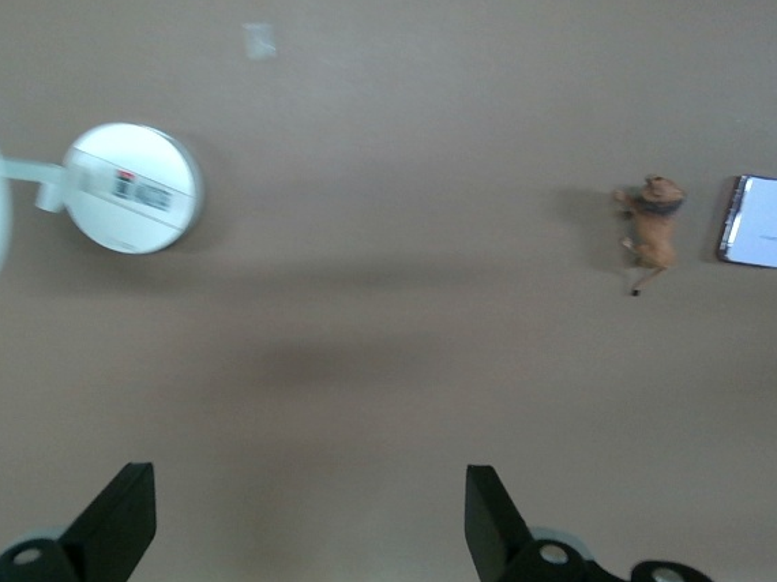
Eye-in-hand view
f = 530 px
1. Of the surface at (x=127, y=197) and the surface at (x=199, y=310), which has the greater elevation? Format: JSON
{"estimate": "surface at (x=127, y=197)"}
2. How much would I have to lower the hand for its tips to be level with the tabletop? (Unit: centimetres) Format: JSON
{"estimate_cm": 37.8}
